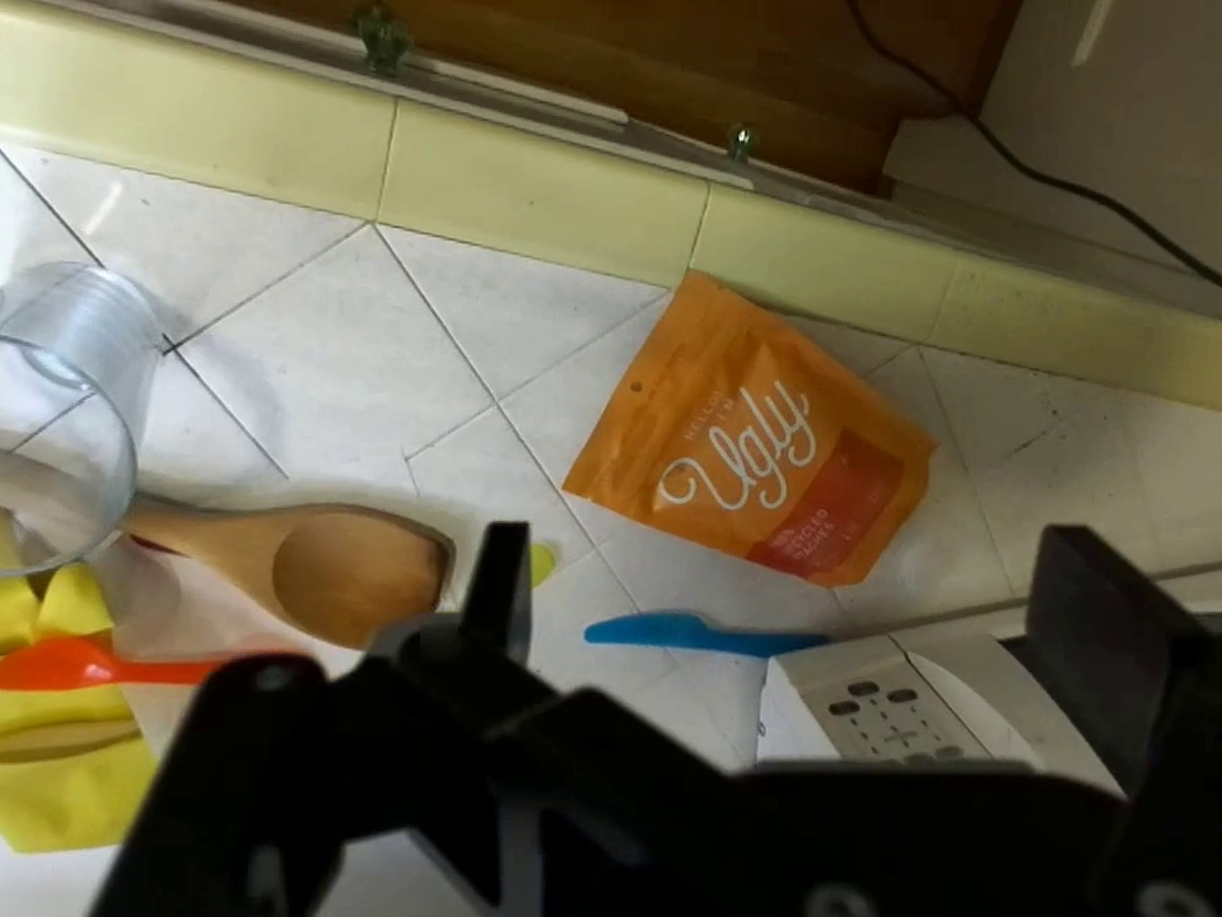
Query: Does the orange sachet near (750, 454) fit in 0.2 meters of space side to side?
A: Yes
B: No
Result: A: Yes
